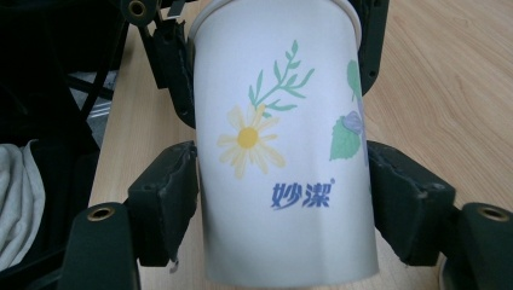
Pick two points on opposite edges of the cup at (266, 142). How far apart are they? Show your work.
Actual size ≈ 4.9 cm
Opposite edges: (198, 148), (364, 135)
Size in the image = √((364 - 198)² + (148 - 135)²) = 167 px
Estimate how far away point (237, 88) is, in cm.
7.2
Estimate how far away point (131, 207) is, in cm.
6.5
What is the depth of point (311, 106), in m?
0.07
